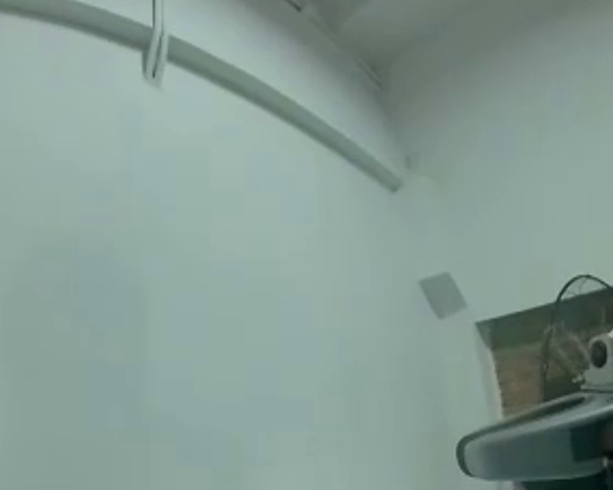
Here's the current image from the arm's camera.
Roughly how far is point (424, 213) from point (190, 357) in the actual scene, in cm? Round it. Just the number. 145
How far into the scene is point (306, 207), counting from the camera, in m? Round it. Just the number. 1.04
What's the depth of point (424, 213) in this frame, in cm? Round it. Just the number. 168
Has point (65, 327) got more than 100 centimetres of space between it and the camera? no
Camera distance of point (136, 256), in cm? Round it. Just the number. 54
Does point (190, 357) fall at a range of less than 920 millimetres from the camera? yes
